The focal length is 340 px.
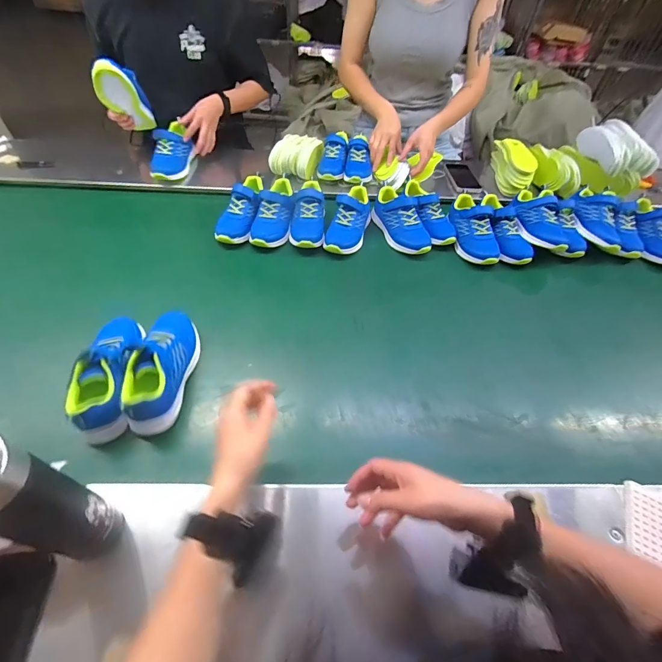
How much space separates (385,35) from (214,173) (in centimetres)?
60.7

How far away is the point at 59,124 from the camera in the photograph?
1963 millimetres

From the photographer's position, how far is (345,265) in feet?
2.593

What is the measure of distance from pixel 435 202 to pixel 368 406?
1.866 feet

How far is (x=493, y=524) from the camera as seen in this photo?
0.329 meters

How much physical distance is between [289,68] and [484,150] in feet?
4.910

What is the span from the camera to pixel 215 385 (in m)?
0.584

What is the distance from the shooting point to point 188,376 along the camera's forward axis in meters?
0.575

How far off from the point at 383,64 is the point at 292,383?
0.970 m

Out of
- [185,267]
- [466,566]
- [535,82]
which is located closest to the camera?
[466,566]

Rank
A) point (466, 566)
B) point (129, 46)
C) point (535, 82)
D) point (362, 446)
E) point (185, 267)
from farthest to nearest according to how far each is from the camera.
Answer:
point (535, 82), point (129, 46), point (185, 267), point (362, 446), point (466, 566)

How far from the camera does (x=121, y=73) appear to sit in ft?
2.595

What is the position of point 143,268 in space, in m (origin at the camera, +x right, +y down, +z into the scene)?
(-0.415, -0.139, 0.758)

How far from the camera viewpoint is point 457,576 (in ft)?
1.124

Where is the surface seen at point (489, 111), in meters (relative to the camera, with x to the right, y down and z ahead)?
(0.784, -1.087, 1.692)

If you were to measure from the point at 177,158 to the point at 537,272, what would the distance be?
977 millimetres

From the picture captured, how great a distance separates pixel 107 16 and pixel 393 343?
3.661ft

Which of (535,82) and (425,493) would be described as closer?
(425,493)

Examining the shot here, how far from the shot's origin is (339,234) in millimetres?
795

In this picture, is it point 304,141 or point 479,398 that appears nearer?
point 479,398

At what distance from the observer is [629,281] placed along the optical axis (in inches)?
33.05

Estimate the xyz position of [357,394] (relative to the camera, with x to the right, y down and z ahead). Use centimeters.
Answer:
(4.5, 10.9, 59.1)

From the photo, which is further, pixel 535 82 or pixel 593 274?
pixel 535 82
